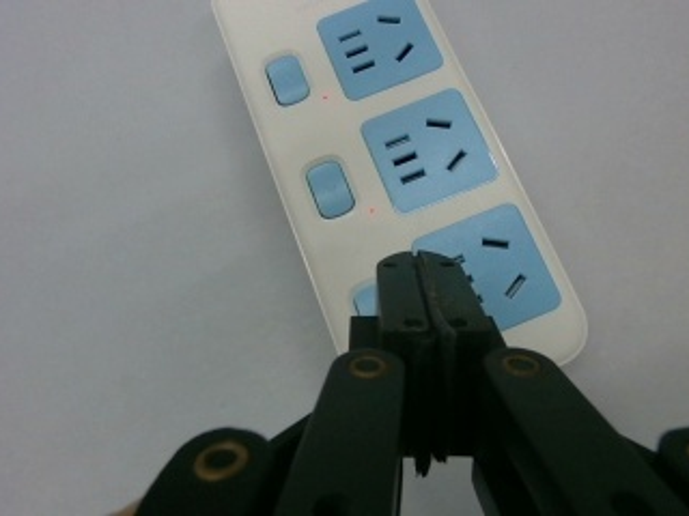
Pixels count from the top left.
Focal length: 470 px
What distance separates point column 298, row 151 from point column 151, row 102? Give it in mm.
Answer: Just about 83 millimeters.
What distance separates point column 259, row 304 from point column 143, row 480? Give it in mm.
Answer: Just about 71 millimeters.
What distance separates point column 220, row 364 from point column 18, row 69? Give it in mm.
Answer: Just about 157 millimeters.
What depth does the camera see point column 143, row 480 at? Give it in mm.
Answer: Its depth is about 162 millimeters.
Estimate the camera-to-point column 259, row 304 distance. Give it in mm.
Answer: 171 millimeters from the camera.
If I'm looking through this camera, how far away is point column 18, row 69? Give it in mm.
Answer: About 207 millimeters.
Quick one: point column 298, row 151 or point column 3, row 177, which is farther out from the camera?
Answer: Point column 3, row 177, I'd say.
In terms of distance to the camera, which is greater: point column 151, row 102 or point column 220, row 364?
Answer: That's point column 151, row 102.
